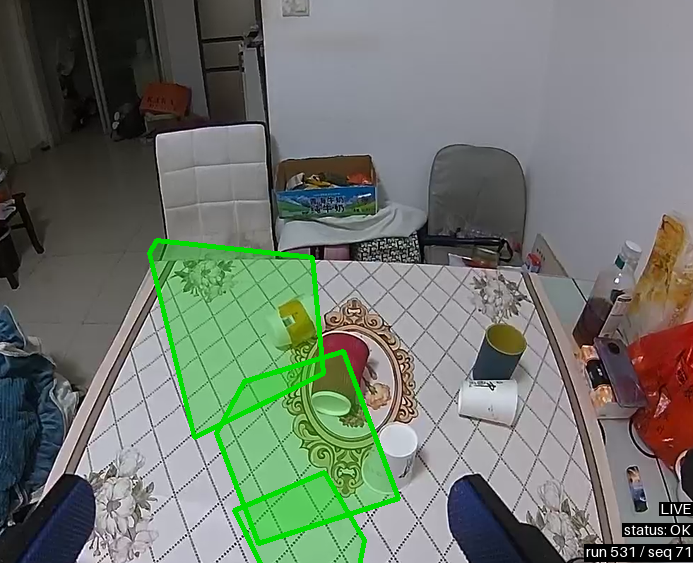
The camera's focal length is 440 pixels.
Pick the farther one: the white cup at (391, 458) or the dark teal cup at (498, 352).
The dark teal cup.
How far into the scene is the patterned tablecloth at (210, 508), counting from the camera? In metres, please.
Roughly 0.517m.
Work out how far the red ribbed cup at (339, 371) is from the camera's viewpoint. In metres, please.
Roughly 0.651m.
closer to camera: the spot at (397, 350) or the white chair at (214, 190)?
The spot at (397, 350).
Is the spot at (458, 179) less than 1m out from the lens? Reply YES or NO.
NO.
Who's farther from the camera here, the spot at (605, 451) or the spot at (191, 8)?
The spot at (191, 8).
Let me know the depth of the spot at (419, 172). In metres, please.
Roughly 1.672m.
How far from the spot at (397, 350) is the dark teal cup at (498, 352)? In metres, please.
Roughly 0.202m.
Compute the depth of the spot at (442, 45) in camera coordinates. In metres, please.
Roughly 1.375m.
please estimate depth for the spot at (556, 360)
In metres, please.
Roughly 0.800m.
